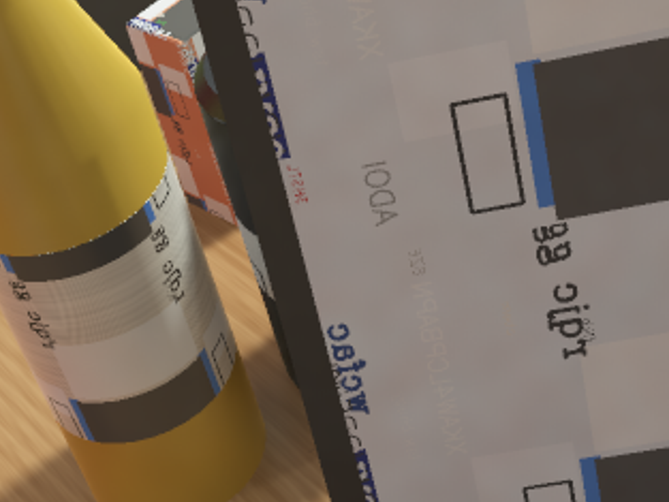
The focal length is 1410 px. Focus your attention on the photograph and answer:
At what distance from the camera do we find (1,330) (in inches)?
20.44

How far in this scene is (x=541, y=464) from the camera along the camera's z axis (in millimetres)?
350

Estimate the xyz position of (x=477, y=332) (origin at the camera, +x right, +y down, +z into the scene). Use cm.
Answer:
(3.3, 1.9, 32.9)

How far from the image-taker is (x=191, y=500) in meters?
0.43

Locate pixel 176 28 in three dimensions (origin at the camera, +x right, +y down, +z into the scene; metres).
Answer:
(-0.055, -0.077, 0.486)

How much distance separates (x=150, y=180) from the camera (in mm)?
368

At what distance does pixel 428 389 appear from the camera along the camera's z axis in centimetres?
33.8

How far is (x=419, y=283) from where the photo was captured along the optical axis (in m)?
0.32

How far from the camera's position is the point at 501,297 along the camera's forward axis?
325 mm

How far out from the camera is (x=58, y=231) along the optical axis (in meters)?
0.36

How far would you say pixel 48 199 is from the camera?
349 mm
